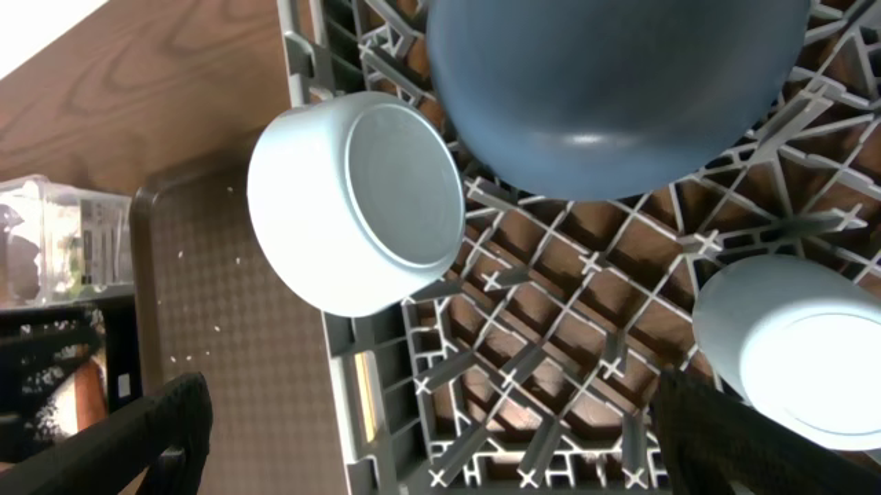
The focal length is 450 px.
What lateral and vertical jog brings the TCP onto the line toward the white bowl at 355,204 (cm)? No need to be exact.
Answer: 3 to the left and 1 up
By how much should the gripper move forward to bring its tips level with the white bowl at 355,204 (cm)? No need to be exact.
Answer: 10
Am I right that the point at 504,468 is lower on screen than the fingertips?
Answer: yes
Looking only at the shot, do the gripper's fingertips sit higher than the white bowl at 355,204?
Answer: no
